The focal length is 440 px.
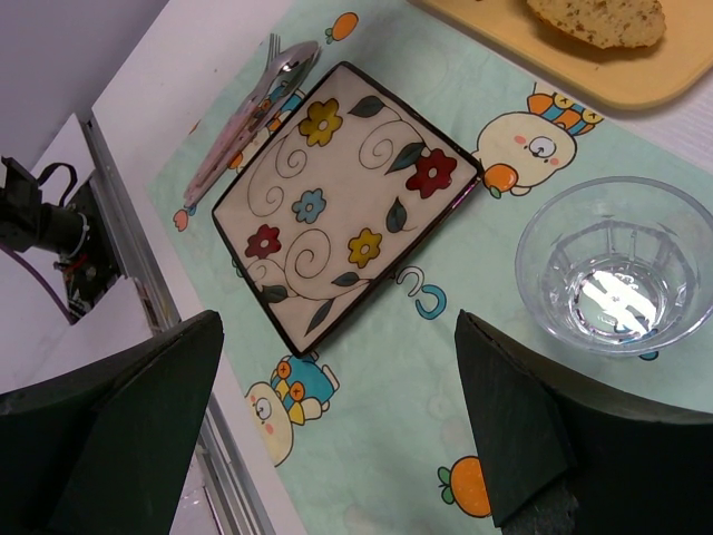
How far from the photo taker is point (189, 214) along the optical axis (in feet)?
1.693

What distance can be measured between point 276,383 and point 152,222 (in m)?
0.303

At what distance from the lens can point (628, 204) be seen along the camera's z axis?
21.3 centimetres

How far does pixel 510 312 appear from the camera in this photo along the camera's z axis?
0.297 meters

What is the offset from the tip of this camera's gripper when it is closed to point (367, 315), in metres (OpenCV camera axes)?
(0.015, 0.017, 0.204)

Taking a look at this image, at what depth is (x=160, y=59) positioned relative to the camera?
66.5 centimetres

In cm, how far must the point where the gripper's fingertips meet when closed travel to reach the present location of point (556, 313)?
15.6

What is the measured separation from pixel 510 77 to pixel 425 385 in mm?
249

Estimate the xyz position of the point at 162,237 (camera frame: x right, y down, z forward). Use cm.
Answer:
(-23.9, -4.4, 53.2)

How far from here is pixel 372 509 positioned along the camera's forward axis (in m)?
0.308

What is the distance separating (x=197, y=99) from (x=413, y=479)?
20.83 inches

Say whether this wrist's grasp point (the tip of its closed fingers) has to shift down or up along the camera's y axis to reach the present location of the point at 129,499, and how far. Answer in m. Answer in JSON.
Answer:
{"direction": "down", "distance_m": 0.028}

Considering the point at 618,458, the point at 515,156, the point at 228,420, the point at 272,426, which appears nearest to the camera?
the point at 618,458

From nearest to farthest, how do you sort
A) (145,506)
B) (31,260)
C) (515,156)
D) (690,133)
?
(145,506) → (690,133) → (515,156) → (31,260)

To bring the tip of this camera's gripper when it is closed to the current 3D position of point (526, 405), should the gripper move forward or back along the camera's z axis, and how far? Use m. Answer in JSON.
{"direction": "back", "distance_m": 0.056}

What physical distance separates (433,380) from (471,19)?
0.307m

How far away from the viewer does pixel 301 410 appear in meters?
0.362

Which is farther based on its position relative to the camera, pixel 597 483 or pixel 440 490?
pixel 440 490

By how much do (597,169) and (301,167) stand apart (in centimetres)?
25.7

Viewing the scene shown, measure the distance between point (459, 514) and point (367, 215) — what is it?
0.231 meters

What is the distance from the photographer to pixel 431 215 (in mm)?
335

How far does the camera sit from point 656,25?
280mm

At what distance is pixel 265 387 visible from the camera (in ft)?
1.271

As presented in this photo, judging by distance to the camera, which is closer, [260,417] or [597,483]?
[597,483]

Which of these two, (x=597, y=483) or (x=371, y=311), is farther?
(x=371, y=311)

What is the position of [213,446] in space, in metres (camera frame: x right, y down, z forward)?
(-0.133, 0.159, 0.401)

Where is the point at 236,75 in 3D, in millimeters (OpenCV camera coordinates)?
(-151, -249, 544)
